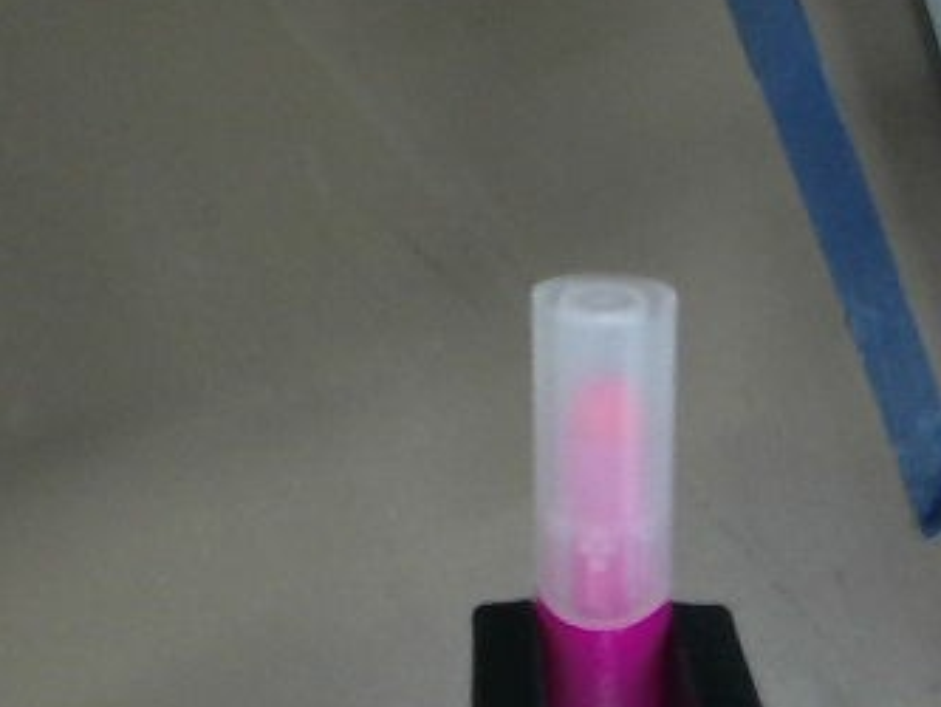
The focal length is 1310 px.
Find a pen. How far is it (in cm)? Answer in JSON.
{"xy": [600, 329], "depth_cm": 14.4}
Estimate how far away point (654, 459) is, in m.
0.15
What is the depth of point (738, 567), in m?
0.22
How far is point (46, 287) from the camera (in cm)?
20.6
